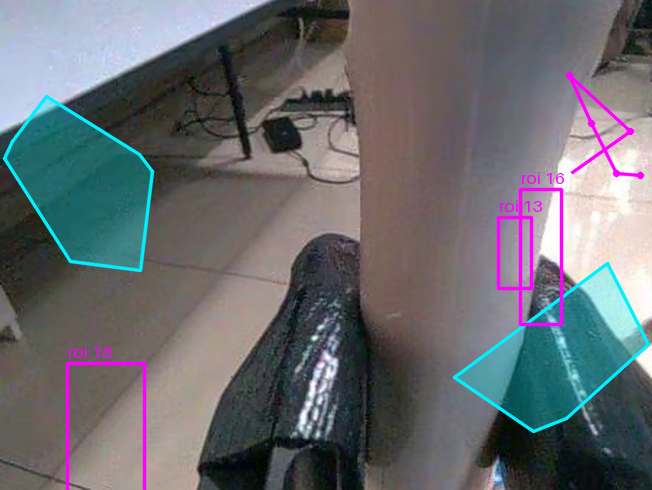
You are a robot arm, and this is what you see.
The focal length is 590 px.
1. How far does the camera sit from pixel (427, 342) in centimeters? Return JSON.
{"answer_cm": 6.5}
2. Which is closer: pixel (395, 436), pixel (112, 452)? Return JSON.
{"answer": "pixel (395, 436)"}
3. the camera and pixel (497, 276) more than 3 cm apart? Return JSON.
{"answer": true}
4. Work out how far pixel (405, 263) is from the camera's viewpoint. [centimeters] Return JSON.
{"answer_cm": 6.0}
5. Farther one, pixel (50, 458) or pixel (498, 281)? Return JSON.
{"answer": "pixel (50, 458)"}
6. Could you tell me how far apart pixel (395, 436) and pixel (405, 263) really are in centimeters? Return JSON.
{"answer_cm": 2.6}
